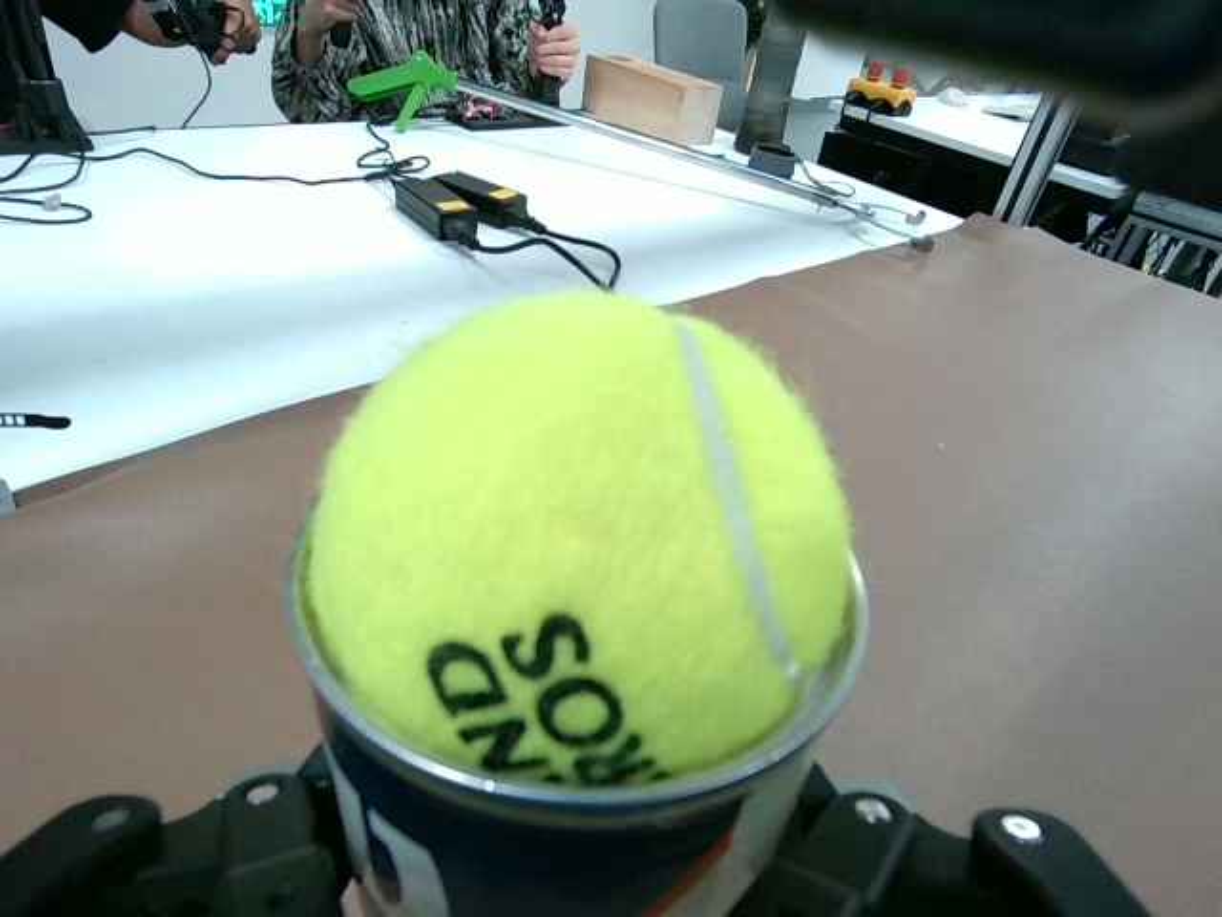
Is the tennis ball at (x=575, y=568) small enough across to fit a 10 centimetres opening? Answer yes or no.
yes
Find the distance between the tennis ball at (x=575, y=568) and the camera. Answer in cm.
about 7.5 centimetres
